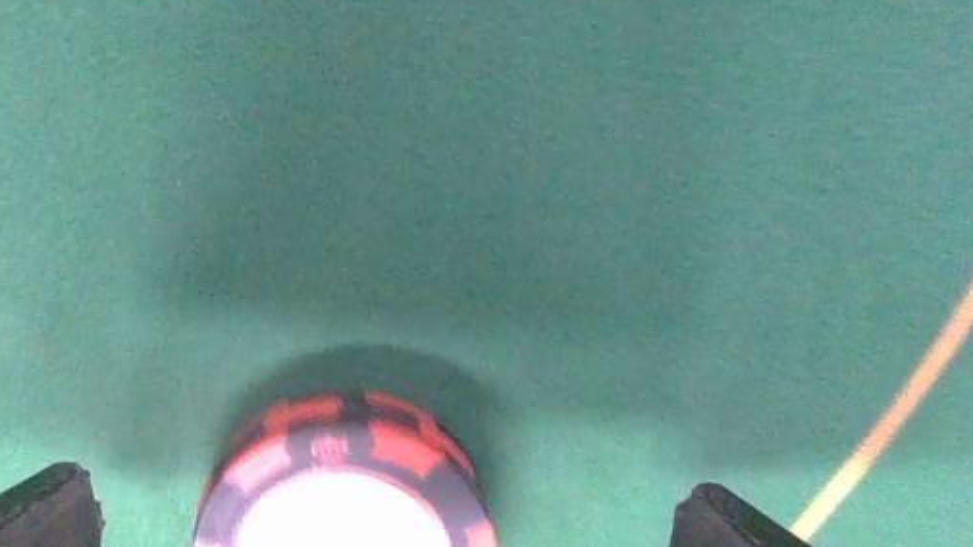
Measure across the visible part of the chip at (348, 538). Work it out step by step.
Real size: about 3.9 cm
Edges: (194, 544), (493, 533)
Size in the image = sqrt((493 - 194)^2 + (544 - 533)^2) = 299 px
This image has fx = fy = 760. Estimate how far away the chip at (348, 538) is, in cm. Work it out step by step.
Distance from the camera = focal length * real size / size in the image = 760 * 3.9 / 299 = 9.9 cm
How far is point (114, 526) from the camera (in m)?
0.108
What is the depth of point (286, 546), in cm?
9.7
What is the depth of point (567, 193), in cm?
9.5
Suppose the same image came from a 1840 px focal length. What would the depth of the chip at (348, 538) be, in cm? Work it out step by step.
Distance from the camera = focal length * real size / size in the image = 1840 * 3.9 / 299 = 24.0 cm
